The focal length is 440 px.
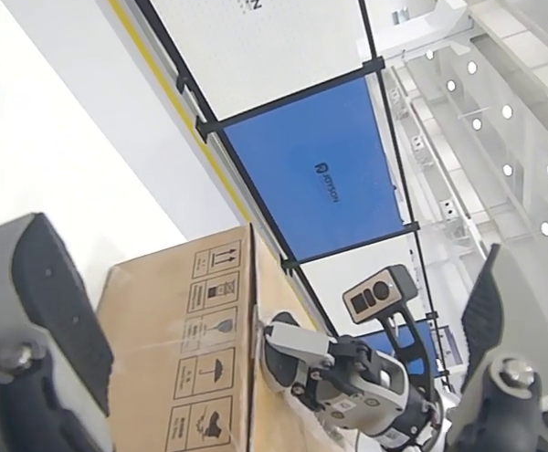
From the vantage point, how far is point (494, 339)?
9.4 centimetres

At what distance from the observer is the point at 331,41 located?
7.797ft

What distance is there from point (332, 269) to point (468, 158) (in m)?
4.864

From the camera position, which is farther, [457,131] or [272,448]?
[457,131]

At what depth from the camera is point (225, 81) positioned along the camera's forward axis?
2.509m

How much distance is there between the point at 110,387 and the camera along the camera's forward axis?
1.128ft

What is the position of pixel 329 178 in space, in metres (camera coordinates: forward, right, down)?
(3.030, 0.387, -0.329)

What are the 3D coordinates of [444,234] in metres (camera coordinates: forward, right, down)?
(6.828, 2.669, 0.129)

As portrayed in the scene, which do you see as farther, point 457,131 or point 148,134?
point 457,131

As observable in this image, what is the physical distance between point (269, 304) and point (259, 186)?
2.696 meters

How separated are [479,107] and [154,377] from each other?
8123 mm

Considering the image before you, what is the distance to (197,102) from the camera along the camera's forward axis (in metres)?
2.596

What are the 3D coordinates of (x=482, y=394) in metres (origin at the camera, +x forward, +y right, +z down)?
(0.079, 0.038, 0.031)

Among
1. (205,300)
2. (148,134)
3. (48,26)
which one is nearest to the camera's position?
(205,300)

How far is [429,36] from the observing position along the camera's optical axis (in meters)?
6.531

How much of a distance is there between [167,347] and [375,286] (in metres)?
0.196

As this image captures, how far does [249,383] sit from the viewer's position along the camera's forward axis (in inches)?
12.08

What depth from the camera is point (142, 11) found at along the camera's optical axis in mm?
2222

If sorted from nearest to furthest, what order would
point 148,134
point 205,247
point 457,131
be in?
point 205,247, point 148,134, point 457,131

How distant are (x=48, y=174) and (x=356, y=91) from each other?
94.69 inches

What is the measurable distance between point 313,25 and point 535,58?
16.668 ft

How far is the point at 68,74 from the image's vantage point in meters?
1.584

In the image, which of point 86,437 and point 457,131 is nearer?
point 86,437
